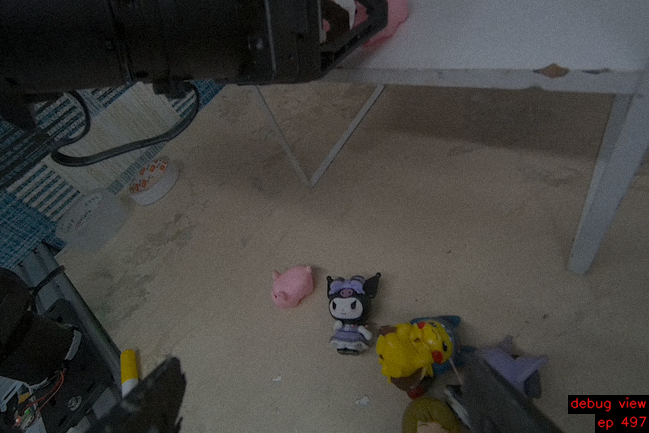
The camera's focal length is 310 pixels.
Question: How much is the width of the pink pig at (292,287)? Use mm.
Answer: 42 millimeters

